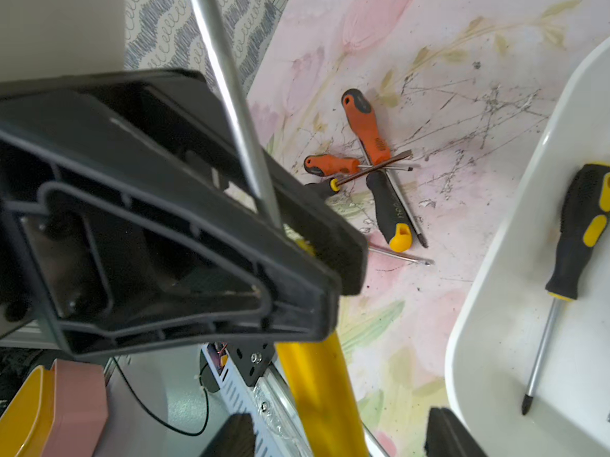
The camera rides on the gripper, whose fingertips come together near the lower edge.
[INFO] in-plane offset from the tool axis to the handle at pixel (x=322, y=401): left by 0.2 in, then up by 0.3 in
